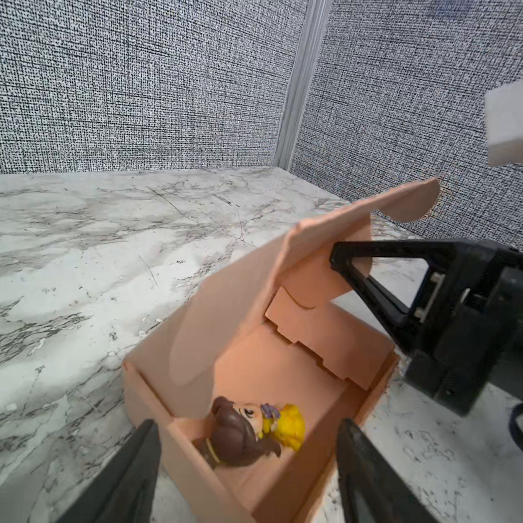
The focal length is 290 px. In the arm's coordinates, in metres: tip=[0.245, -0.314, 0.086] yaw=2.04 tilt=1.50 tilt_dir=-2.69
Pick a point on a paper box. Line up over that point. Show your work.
Paper box: at (260, 342)
Spot straight below the gripper: (222, 495)
Offset right in the image ≈ 0.031 m
Offset up in the image ≈ 0.121 m
Image right, in the arm's axes = (cos(yaw), sin(yaw)) = (cos(2.04), sin(2.04)) = (-0.452, 0.892)
Image up, in the arm's axes = (-sin(yaw), cos(yaw)) = (-0.892, -0.452)
Move = offset right · image right + offset up · image up = 0.031 · (-0.452, 0.892) + 0.121 · (-0.892, -0.452) = (-0.122, -0.027) m
Target = tip + move = (0.245, -0.314) + (-0.122, -0.027) = (0.123, -0.341) m
Length of the move = √((-0.122)² + (-0.027)²) = 0.125 m
Lined up already (within 0.02 m)? 0.125 ≥ 0.02, so no
